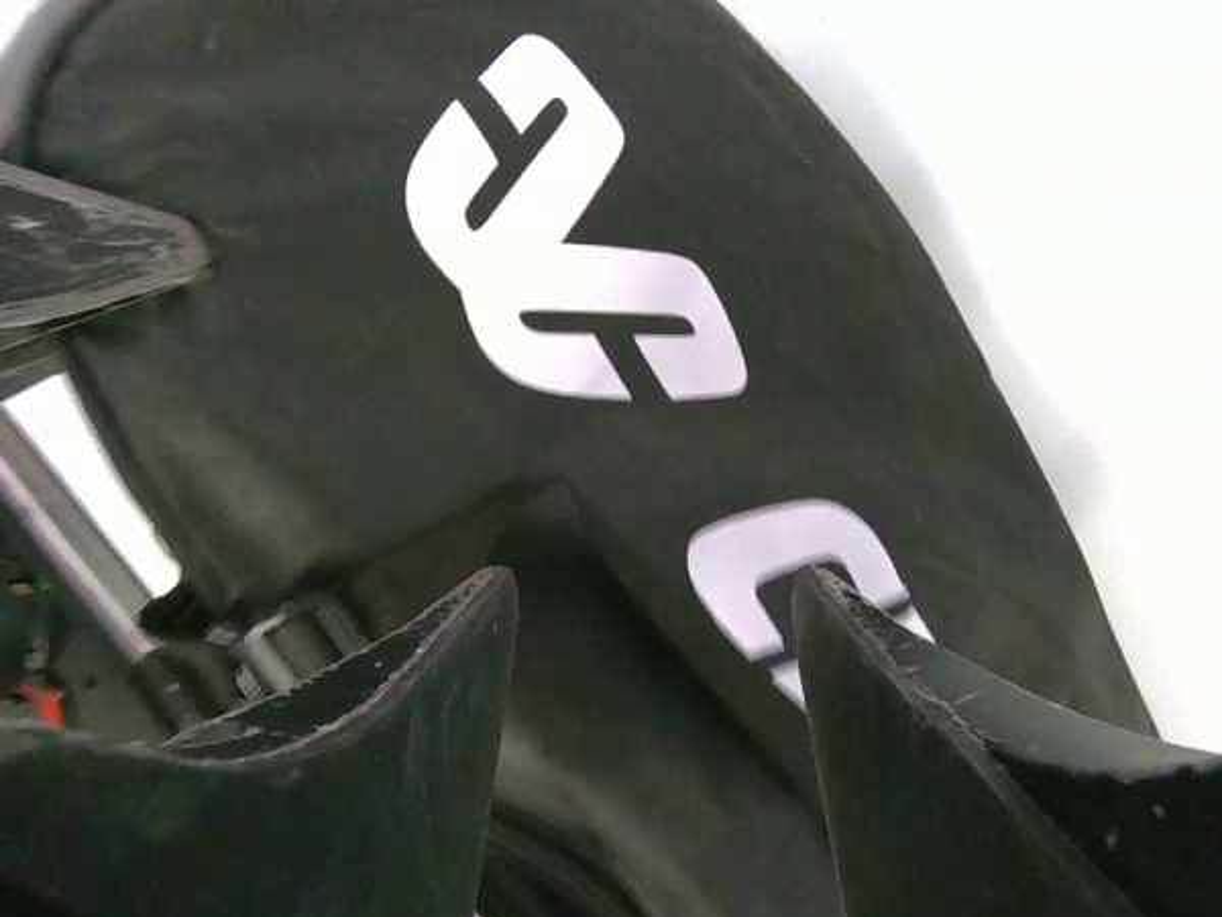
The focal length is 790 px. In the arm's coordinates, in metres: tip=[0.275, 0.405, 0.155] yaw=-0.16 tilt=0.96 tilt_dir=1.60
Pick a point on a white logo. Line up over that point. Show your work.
White logo: at (571, 263)
Where the gripper would land: (697, 563)
Offset right in the image ~ -0.035 m
Offset up in the image ~ 0.079 m
Image right, in the arm's axes = (cos(yaw), sin(yaw)) = (cos(-0.16), sin(-0.16)) = (0.987, -0.159)
Image up, in the arm's axes = (-sin(yaw), cos(yaw)) = (0.159, 0.987)
Move = offset right * image right + offset up * image up = -0.035 * (0.987, -0.159) + 0.079 * (0.159, 0.987) = (-0.022, 0.084) m
New position = tip + move = (0.275, 0.405) + (-0.022, 0.084) = (0.253, 0.489) m
Length of the move = sqrt((-0.022)**2 + 0.084**2) = 0.087 m
Lined up already (within 0.02 m)? 0.087 >= 0.02, so no
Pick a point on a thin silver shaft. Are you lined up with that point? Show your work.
Thin silver shaft: at (72, 534)
Where the gripper would land: (697, 563)
Offset right in the image ~ -0.319 m
Offset up in the image ~ 0.006 m
Image right, in the arm's axes = (cos(yaw), sin(yaw)) = (cos(-0.16), sin(-0.16)) = (0.987, -0.159)
Image up, in the arm's axes = (-sin(yaw), cos(yaw)) = (0.159, 0.987)
Move = offset right * image right + offset up * image up = -0.319 * (0.987, -0.159) + 0.006 * (0.159, 0.987) = (-0.314, 0.057) m
New position = tip + move = (0.275, 0.405) + (-0.314, 0.057) = (-0.039, 0.462) m
Length of the move = sqrt((-0.314)**2 + 0.057**2) = 0.319 m
Lined up (within 0.02 m)? 0.319 >= 0.02, so no
